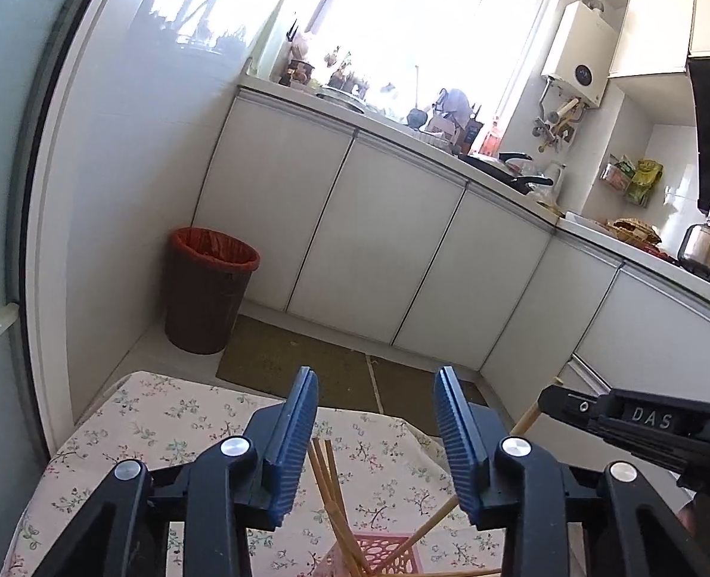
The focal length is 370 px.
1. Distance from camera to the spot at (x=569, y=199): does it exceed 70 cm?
Yep.
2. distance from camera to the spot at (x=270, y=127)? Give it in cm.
102.8 cm.
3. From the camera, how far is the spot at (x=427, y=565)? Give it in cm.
35.7 cm.
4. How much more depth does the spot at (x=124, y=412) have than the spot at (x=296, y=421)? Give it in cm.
30.7 cm.
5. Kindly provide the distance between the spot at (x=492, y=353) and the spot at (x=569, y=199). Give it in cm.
87.8 cm.
